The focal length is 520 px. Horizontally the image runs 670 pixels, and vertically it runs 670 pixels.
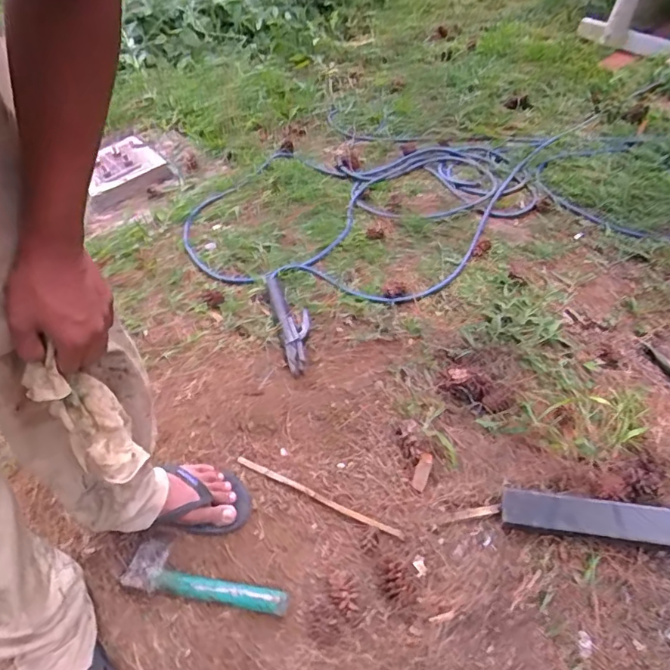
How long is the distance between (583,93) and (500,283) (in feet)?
2.766

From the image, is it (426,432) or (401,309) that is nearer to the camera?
(426,432)

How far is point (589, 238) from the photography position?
49.71 inches

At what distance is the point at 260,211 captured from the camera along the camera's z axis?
4.759 ft

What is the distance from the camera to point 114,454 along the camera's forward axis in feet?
2.048

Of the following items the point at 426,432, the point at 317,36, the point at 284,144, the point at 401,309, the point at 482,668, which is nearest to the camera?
the point at 482,668

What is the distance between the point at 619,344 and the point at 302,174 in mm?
955

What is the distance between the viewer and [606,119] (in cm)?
155.3

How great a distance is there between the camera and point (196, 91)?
6.183ft

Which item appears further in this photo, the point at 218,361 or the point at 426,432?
the point at 218,361

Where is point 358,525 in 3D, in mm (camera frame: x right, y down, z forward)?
(39, 314, 857)

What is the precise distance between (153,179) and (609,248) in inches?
50.95

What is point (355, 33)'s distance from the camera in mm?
2281

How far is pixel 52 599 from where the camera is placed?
70.7cm

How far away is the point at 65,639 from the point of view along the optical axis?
0.705 meters

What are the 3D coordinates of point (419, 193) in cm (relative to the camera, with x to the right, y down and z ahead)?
(23.1, -38.7, 142.4)

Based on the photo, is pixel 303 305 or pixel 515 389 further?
pixel 303 305

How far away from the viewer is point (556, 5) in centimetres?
210.7

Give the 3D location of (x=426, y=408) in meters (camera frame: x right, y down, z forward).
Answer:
(0.173, 0.139, 0.977)

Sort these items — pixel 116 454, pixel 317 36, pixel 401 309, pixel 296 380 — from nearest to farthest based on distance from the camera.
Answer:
pixel 116 454
pixel 296 380
pixel 401 309
pixel 317 36

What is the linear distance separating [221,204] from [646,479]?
4.015 feet

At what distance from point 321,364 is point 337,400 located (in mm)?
96

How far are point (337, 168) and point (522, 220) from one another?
0.561 m
